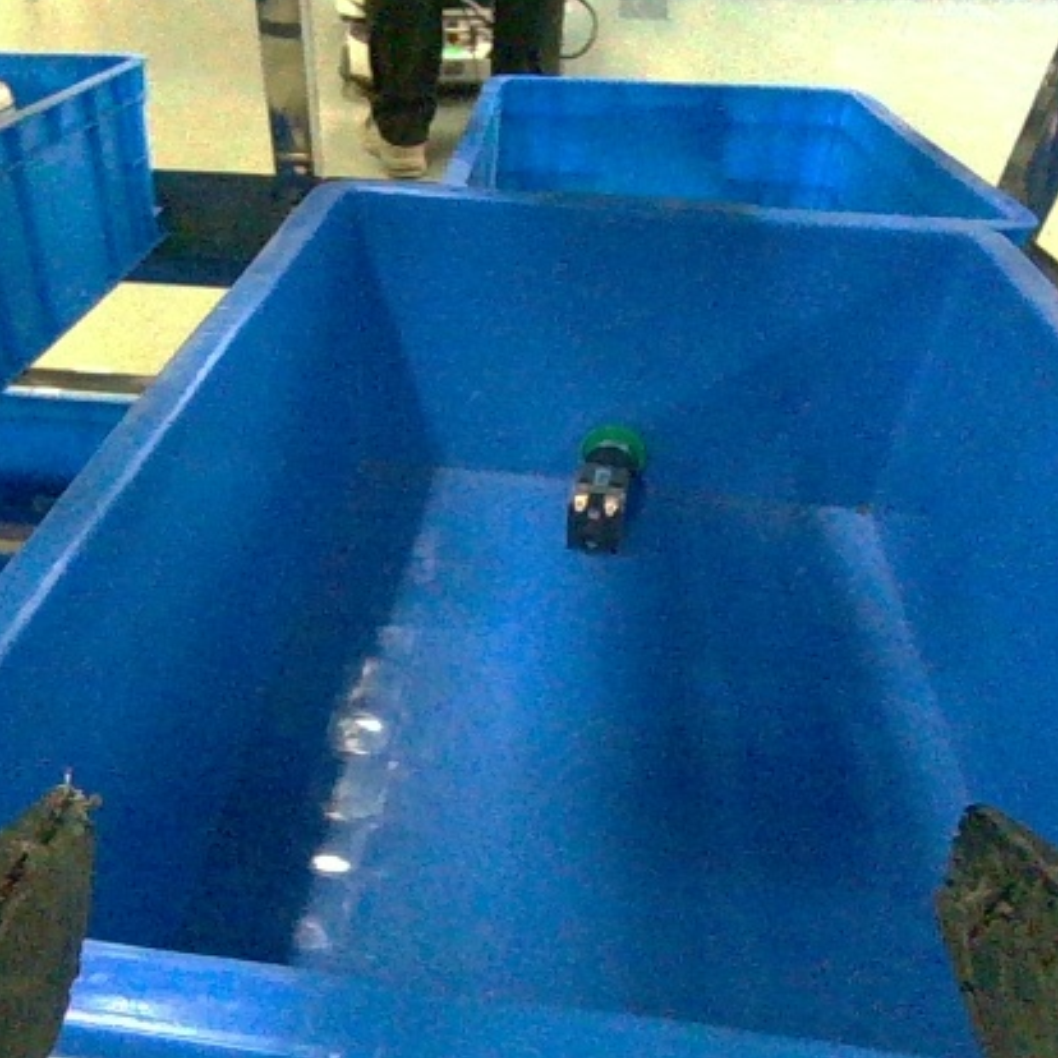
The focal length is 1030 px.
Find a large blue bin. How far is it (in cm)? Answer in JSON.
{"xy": [778, 146], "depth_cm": 91.5}
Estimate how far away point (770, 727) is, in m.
0.481
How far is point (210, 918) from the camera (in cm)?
39.6
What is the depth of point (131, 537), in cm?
31.5
